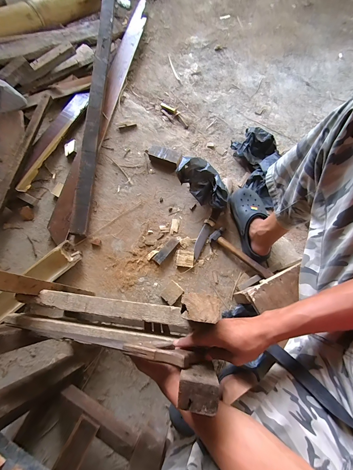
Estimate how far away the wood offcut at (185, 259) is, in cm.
77.5
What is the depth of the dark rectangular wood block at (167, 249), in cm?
78.5
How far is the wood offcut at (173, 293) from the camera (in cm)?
73.9
